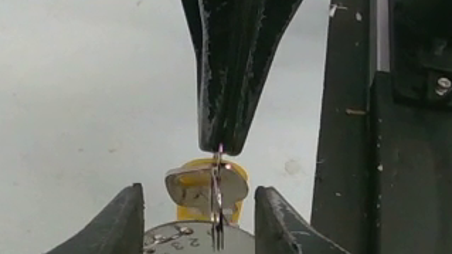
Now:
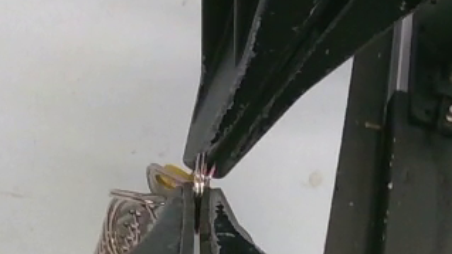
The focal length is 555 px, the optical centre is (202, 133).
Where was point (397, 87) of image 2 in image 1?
[378, 68]
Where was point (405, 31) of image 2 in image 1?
[381, 14]
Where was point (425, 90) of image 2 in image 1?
[409, 67]
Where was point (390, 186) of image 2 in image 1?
[380, 169]
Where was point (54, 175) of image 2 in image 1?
out of view
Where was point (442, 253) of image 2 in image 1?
[450, 237]
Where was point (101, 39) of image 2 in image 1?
[47, 40]
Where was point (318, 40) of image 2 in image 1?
moved
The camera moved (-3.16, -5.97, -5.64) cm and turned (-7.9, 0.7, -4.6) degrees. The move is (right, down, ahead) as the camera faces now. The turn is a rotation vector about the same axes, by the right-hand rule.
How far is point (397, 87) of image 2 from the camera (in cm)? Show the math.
In image 1: (378, 68)
Lens distortion: small
With the camera's turn undone = (378, 68) rotated by (7.9, -0.7, 4.6) degrees = (383, 4)
Disparity in y = 4 − 87 = -83 px
Pixels from centre = 4 − 133 = -129 px
Depth = (focal length × move down − pixels from centre × move ahead) / disparity = (555 × (-5.97) − (-129) × (-5.64)) / (-83) = (-3313.35 − 727.56) / (-83) = -4040.91 / (-83) = 48.7 cm
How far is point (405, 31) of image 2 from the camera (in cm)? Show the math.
In image 1: (381, 14)
Lens distortion: small
With the camera's turn undone = (381, 14) rotated by (7.9, -0.7, 4.6) degrees = (393, -53)
Disparity in y = -53 − 31 = -84 px
Pixels from centre = -53 − 133 = -186 px
Depth = (focal length × move down − pixels from centre × move ahead) / disparity = (555 × (-5.97) − (-186) × (-5.64)) / (-84) = (-3313.35 − 1049.04) / (-84) = -4362.39 / (-84) = 51.9 cm
